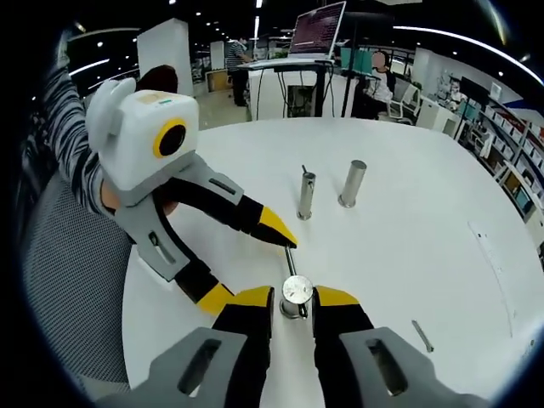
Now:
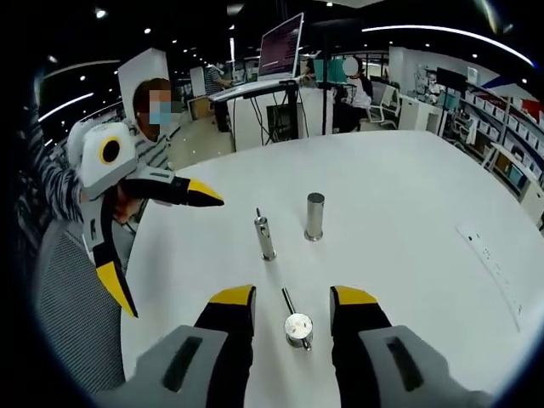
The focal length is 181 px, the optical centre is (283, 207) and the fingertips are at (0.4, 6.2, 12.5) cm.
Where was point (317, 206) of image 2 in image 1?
[359, 172]
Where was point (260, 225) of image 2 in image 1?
[308, 179]
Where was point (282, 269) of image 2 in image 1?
[315, 229]
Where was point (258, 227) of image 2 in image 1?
[306, 180]
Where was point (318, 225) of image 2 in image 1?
[354, 192]
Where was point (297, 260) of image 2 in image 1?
[329, 223]
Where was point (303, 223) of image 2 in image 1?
[338, 189]
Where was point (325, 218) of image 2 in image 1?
[361, 187]
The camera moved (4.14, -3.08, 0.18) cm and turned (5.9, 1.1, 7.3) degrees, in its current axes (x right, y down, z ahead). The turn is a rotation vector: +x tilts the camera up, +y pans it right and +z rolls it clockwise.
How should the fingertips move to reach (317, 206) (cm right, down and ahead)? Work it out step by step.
Match in image 1: (359, 172)
Lens distortion: too large to triangulate
Depth ≈ 20.0 cm
Right of the camera = (x - centre x) * depth / focal length = (317 - 283) * 20.0 / 181 = 3.8 cm
Down from the camera = (y - centre y) * depth / focal length = (206 - 207) * 20.0 / 181 = -0.1 cm
From the fingertips = (right, down, depth) - fingertips = (3.8, -0.1, 20.0) - (0.4, 6.2, 12.5) = (3.4, -6.3, 7.5) cm
Is that point where the fingertips would close? no
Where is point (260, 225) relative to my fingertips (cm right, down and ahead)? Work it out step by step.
Match in image 1: (308, 179)
Lens distortion: small
Corrected for the turn = (308, 179) rotated by (-5.9, -1.1, -7.3) degrees = (302, 195)
Shift in x = 302 - 260 = 42 px
Pixels from centre = 302 - 283 = 19 px
Depth = (focal length * move right - pixels from centre * move ahead) / shift = (181 * 4.14 - 19 * 0.18) / 42 = (749.34 - 3.42) / 42 = 745.92 / 42 = 17.8 cm
Right of the camera = (x - centre x) * depth / focal length = (260 - 283) * 17.8 / 181 = -2.3 cm
Down from the camera = (y - centre y) * depth / focal length = (225 - 207) * 17.8 / 181 = 1.8 cm
From the fingertips = (right, down, depth) - fingertips = (-2.3, 1.8, 17.8) - (0.4, 6.2, 12.5) = (-2.7, -4.4, 5.3) cm
Is that point where the fingertips would close? no
